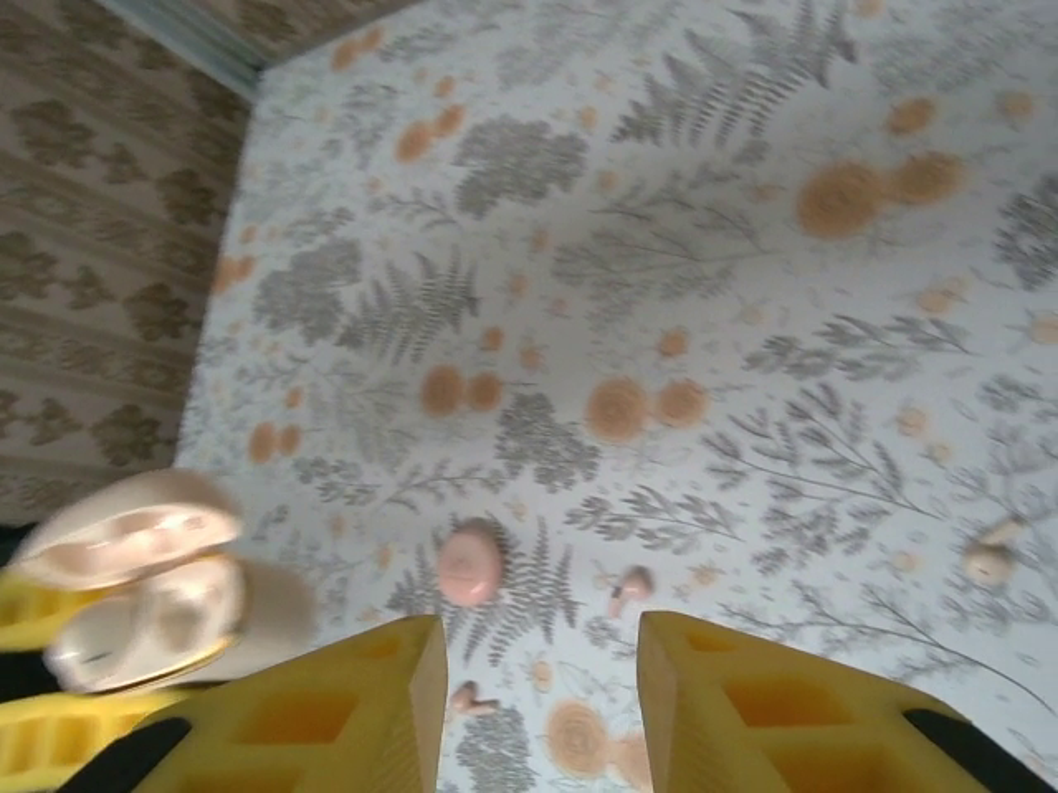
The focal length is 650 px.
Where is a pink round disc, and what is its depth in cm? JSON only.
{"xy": [470, 564], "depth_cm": 41.4}
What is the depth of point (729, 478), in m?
0.357
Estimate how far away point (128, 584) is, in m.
0.143
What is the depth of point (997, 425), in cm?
29.5
